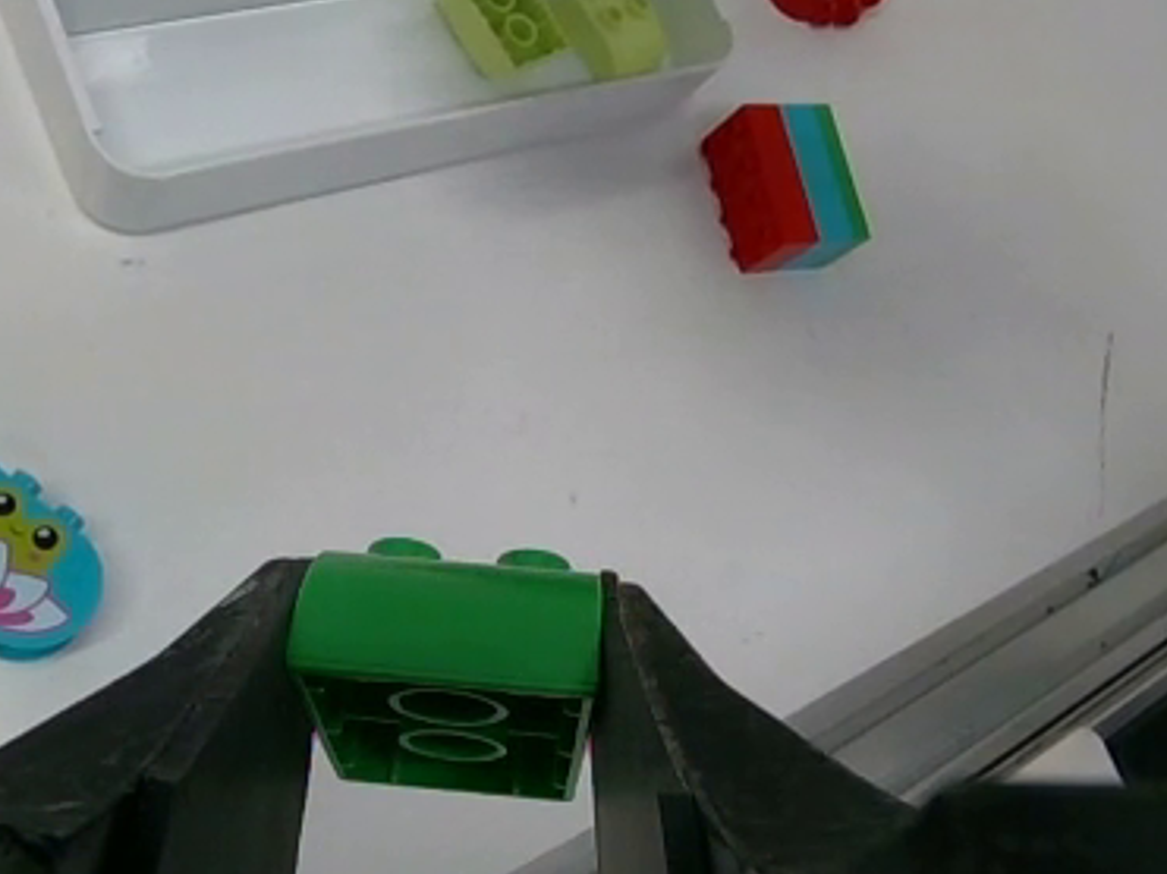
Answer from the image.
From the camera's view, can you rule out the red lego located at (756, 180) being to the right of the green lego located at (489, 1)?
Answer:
no
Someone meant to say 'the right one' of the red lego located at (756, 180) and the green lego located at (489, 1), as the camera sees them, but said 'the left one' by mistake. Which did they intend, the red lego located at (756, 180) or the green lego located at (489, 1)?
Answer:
the red lego
